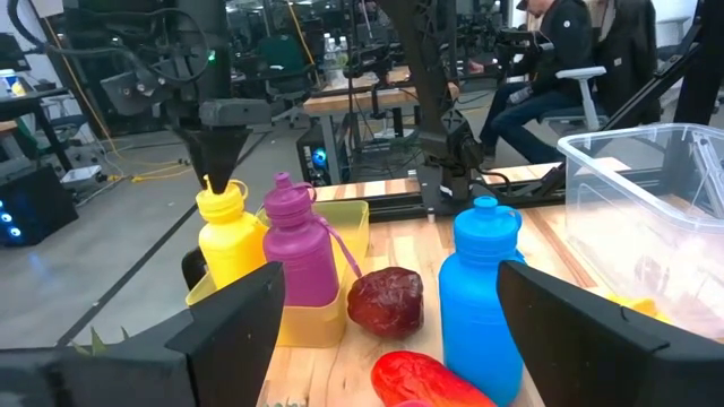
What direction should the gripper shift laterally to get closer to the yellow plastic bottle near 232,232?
left
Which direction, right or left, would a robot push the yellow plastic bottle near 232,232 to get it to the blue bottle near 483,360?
right
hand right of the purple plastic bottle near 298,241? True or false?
true
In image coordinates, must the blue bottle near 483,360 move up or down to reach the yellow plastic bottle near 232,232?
up
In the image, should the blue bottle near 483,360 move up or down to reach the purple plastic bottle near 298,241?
up
